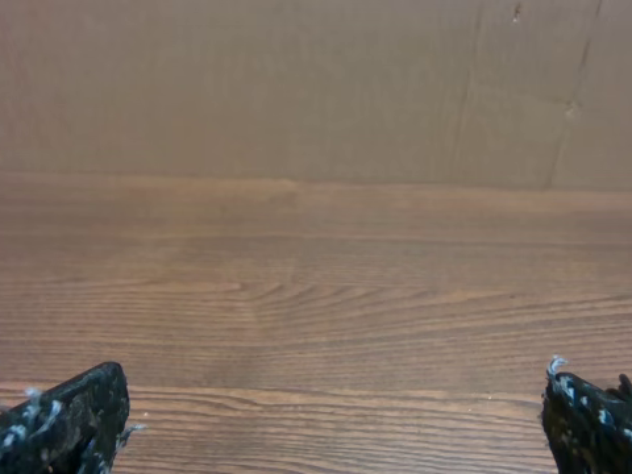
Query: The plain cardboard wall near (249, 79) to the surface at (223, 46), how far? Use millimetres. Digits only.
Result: 50
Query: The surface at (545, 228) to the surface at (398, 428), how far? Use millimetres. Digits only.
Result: 348
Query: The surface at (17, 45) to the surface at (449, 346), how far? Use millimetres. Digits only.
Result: 632
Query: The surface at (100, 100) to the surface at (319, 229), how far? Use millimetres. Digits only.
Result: 355
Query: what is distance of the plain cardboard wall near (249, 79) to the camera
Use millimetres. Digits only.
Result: 565
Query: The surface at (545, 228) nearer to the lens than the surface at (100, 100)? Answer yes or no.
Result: Yes
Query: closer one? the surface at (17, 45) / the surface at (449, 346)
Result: surface at (449, 346)
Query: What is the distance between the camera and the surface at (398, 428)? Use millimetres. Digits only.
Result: 272
